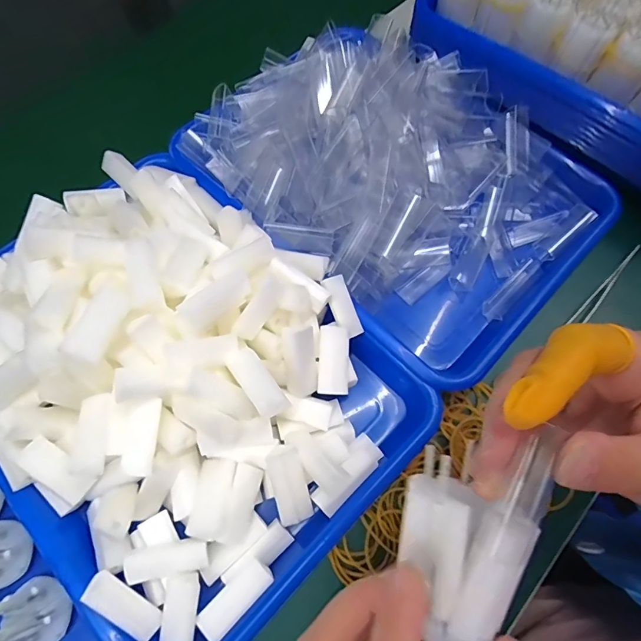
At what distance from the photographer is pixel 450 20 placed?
396mm

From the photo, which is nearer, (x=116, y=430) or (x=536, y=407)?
(x=536, y=407)

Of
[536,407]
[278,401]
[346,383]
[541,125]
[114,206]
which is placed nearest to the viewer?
[536,407]

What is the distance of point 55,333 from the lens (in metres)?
0.243

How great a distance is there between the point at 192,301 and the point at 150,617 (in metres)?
0.184

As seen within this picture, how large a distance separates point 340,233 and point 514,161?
0.181 m

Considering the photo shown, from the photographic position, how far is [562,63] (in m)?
0.362

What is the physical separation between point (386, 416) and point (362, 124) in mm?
235

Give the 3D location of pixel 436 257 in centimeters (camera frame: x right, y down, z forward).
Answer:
(9.2, -4.9, 33.2)

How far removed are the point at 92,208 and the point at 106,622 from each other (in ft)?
0.890

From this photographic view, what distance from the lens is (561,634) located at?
0.310 meters

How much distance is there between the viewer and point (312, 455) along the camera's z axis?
257mm

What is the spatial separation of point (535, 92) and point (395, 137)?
144 mm

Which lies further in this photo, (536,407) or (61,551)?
(61,551)

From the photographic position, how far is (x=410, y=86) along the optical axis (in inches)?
13.83

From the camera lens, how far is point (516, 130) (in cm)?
37.1

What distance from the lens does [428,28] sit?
408mm

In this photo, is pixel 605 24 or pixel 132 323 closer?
pixel 132 323

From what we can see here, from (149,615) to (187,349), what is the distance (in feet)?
0.501

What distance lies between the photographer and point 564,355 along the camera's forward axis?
157mm

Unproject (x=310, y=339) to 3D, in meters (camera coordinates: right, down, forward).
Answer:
(-0.007, 0.012, 0.273)

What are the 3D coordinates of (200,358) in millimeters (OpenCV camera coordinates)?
(-75, 24, 262)

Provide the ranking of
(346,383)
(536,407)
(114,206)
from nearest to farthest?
1. (536,407)
2. (346,383)
3. (114,206)
